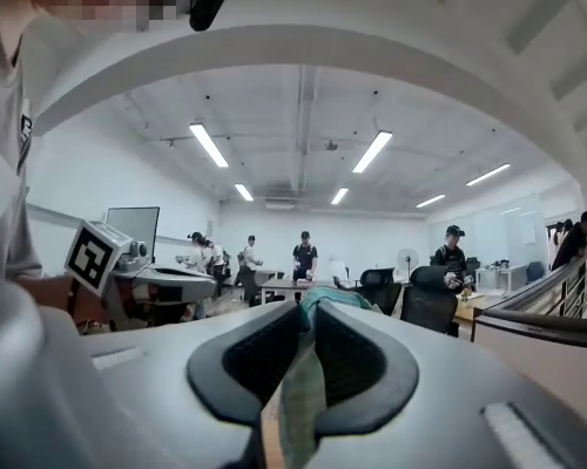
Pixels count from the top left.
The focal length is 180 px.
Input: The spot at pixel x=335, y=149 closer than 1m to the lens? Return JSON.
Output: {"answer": false}
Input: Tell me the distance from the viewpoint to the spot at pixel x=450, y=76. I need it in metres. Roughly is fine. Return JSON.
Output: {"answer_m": 0.5}
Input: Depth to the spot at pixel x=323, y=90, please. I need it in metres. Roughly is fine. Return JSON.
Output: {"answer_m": 2.2}
